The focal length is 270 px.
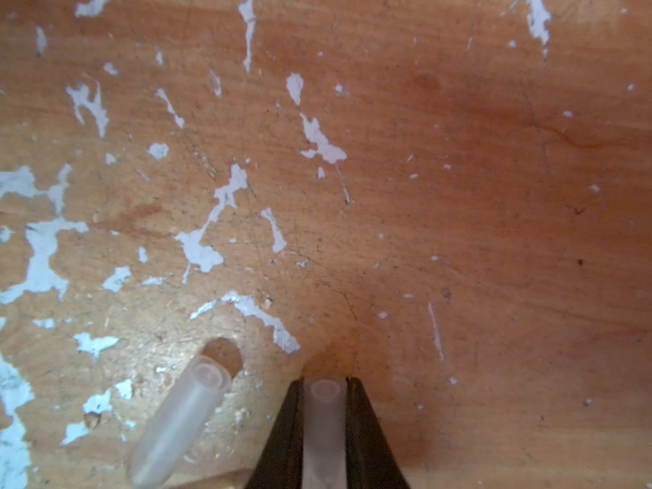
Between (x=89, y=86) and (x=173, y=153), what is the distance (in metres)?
0.035

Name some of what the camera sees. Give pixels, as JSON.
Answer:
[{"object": "clear cap", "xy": [323, 422]}]

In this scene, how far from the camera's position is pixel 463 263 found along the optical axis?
9.9 centimetres

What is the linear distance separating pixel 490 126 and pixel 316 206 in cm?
6.8

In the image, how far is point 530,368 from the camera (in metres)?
0.102

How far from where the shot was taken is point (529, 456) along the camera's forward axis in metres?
0.104

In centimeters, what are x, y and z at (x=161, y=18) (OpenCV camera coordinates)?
(-5.6, -7.2, 9.1)

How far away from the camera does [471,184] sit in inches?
3.86

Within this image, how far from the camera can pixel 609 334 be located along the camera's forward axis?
0.103 m

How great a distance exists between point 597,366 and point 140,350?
0.166 m

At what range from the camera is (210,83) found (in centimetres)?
9.3

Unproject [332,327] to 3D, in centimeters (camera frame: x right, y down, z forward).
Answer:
(0.2, 2.8, 9.9)

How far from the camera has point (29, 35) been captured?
90 millimetres

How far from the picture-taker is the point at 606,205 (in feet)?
0.329
